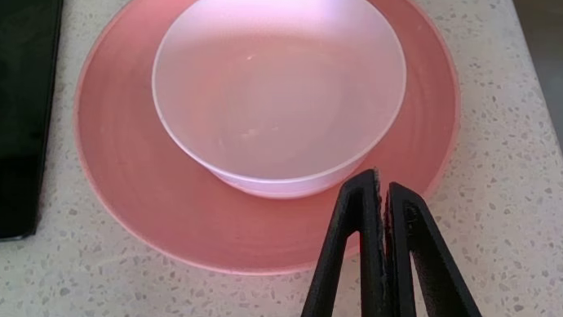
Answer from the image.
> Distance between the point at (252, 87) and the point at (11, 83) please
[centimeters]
Estimated: 14.4 cm.
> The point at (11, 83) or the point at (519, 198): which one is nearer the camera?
The point at (519, 198) is closer.
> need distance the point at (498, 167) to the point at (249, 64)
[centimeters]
Looks like 14.6 cm.
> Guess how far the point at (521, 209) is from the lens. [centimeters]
The depth is 26.5 cm.
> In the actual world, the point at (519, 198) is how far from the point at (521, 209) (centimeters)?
Estimated: 0.7 cm.
